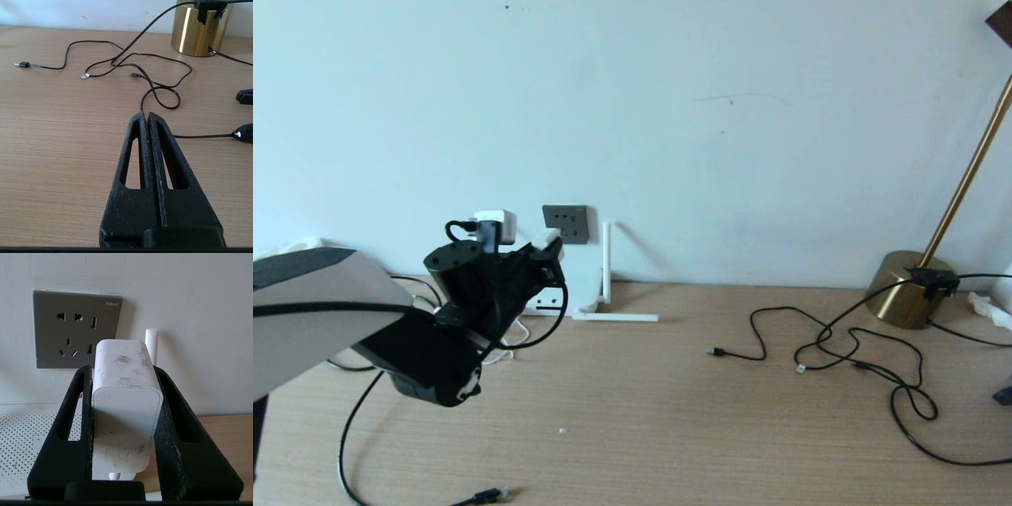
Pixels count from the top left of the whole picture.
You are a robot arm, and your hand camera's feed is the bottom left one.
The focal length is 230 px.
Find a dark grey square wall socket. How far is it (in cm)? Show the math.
Pixel: (58, 340)
Edges: (34, 329), (116, 334)
Size in the image = sqrt((116 - 34)**2 + (334 - 329)**2) = 82 px
Actual size ~ 8.9 cm
Depth = focal length * actual size / size in the image = 230 * 8.9 / 82 = 25.0 cm
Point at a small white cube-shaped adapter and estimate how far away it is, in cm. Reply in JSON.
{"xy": [126, 394], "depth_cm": 9.2}
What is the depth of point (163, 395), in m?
0.100
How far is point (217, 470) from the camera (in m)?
0.069
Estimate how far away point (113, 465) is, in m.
0.115
